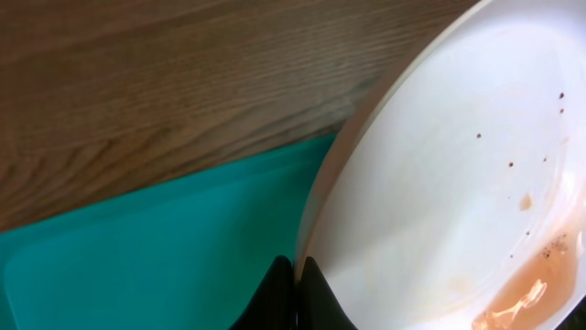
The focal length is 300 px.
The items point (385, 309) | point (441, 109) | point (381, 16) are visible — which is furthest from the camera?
point (381, 16)

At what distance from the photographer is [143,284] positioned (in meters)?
0.260

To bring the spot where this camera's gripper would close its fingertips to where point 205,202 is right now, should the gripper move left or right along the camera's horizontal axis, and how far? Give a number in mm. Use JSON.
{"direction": "left", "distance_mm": 76}

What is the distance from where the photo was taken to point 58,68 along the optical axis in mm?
262

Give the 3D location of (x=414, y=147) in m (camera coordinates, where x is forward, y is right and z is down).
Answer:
(0.089, 0.036, -0.006)

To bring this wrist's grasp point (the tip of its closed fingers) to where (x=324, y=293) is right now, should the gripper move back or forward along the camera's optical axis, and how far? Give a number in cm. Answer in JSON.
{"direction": "back", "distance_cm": 2.7}

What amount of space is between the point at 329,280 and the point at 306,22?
22.2 centimetres

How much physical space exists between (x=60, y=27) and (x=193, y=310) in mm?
276

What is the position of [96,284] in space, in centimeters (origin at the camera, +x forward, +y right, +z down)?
(26.1, -17.6, 10.5)

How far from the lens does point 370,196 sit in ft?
0.302

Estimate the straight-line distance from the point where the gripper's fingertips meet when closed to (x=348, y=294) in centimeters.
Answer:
2.4

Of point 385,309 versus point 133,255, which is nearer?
point 385,309

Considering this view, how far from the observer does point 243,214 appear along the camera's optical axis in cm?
25.7

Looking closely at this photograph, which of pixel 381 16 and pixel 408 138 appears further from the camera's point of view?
pixel 381 16

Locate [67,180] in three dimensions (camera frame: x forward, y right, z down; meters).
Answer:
(0.264, -0.204, 0.013)

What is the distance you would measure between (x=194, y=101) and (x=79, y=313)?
21.6 cm

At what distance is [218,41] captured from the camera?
25.7 cm

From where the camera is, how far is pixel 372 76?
25.3cm

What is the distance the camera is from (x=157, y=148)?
260 mm

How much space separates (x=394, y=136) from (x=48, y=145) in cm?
30.6

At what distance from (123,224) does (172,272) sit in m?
0.061

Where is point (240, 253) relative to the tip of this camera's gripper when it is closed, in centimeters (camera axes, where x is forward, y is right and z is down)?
(16.2, -4.6, 4.2)

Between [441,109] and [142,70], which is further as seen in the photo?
[142,70]

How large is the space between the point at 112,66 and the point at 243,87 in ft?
0.389

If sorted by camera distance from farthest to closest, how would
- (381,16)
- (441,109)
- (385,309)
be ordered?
(381,16)
(385,309)
(441,109)

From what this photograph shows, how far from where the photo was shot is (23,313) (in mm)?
263

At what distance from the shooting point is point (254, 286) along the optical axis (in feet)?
0.848
